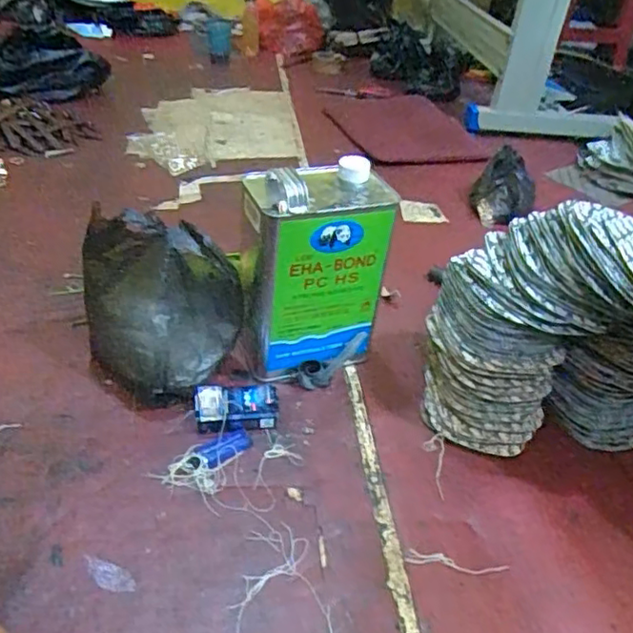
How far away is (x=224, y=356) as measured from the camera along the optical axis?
818 millimetres

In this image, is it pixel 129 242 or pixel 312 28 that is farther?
pixel 312 28

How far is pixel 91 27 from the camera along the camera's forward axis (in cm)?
245.6

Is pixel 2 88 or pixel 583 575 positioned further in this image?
pixel 2 88

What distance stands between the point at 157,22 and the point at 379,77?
94.6cm

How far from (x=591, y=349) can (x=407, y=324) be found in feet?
1.03

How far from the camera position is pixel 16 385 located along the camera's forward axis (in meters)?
0.80

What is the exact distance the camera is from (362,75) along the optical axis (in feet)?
7.42

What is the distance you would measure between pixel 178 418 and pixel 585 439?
505mm

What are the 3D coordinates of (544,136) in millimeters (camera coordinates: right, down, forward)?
(621, -489, 1692)

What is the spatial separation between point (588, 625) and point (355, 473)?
0.27 meters

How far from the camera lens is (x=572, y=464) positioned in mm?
750

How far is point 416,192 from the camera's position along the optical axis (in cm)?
141.5

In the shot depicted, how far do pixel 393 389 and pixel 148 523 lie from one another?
1.165 feet

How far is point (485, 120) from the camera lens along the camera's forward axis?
5.640ft

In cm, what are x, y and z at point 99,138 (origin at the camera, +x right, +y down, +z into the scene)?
(-52.9, -43.4, 151.9)

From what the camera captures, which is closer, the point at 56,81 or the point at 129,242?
the point at 129,242

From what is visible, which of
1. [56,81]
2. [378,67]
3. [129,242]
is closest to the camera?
[129,242]

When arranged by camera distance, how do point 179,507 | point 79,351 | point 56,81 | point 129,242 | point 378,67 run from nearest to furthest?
point 179,507
point 129,242
point 79,351
point 56,81
point 378,67

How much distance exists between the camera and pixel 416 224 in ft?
4.14

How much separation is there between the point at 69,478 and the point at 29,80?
136.4 cm

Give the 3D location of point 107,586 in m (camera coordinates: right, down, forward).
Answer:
(-0.195, 0.251, 0.579)

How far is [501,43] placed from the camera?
2041 mm
